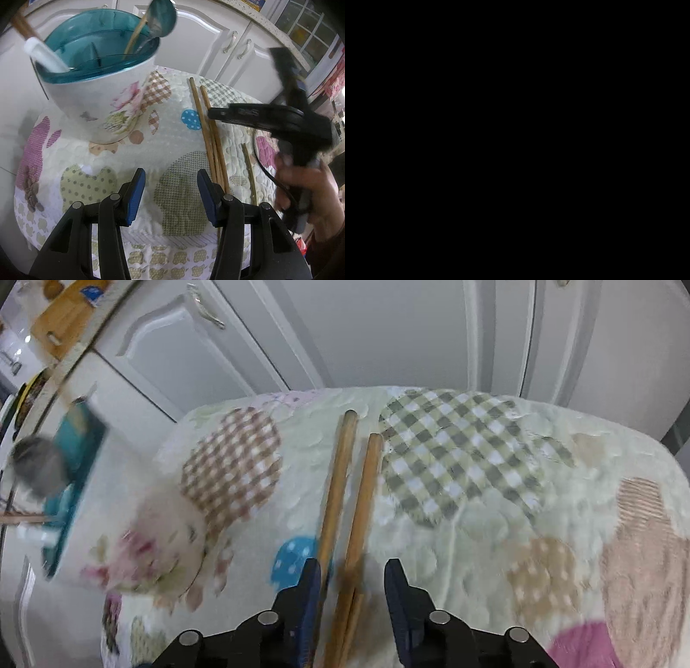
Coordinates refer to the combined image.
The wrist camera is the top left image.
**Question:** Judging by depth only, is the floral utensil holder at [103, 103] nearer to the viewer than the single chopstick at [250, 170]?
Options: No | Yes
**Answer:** Yes

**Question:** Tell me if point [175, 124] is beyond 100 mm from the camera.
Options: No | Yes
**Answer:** Yes

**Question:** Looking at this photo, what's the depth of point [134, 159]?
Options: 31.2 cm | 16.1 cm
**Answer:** 16.1 cm

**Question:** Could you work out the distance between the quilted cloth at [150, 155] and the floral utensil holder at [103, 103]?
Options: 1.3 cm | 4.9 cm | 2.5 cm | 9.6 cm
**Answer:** 9.6 cm

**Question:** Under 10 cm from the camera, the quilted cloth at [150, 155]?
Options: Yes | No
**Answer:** No

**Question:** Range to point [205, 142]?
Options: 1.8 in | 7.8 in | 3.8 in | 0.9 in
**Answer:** 7.8 in

